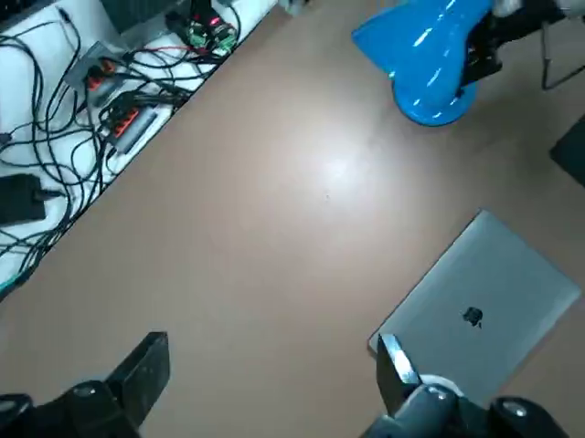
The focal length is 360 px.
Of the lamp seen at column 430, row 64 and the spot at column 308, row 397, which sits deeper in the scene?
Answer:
spot at column 308, row 397
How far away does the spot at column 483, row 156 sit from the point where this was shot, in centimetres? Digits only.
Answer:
60.0
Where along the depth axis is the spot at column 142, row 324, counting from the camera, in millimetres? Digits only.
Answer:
611
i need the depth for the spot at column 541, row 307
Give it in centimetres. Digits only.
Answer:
57.8
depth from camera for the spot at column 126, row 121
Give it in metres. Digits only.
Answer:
0.601
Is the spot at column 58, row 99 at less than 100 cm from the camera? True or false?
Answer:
true
